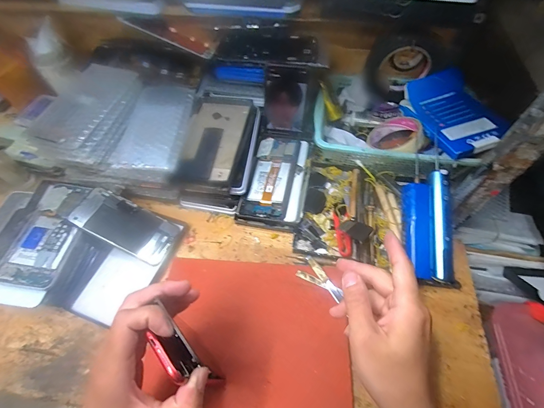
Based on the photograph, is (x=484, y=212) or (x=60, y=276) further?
(x=484, y=212)

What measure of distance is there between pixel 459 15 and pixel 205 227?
19.48 inches

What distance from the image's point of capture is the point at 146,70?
1.578ft

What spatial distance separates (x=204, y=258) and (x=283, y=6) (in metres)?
0.375

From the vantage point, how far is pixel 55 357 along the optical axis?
359 mm

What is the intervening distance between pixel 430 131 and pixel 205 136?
0.355 meters

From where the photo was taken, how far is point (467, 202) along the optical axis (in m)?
0.382

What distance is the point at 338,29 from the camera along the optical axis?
46.8cm

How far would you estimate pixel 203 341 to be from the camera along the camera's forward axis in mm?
363

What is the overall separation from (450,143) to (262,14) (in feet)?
1.096

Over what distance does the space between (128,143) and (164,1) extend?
215 millimetres

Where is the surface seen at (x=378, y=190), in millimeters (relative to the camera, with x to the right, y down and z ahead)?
(172, -22, 457)

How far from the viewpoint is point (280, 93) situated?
47.2 cm

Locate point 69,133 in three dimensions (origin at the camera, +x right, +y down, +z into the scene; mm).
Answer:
(-277, -96, 388)

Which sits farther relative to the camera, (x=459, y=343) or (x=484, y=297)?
(x=484, y=297)

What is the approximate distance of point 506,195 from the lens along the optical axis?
0.519m

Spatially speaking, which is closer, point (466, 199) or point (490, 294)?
point (466, 199)

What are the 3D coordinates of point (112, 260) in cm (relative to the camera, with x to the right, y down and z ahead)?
(-23.5, 8.3, 41.8)

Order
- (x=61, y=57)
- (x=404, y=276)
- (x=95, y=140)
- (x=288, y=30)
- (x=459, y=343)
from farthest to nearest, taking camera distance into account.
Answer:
1. (x=61, y=57)
2. (x=288, y=30)
3. (x=95, y=140)
4. (x=459, y=343)
5. (x=404, y=276)

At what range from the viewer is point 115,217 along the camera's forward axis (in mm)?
427

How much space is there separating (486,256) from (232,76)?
0.542m

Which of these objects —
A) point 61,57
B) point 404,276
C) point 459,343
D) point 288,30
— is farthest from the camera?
point 61,57

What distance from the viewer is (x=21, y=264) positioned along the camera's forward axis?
14.52 inches
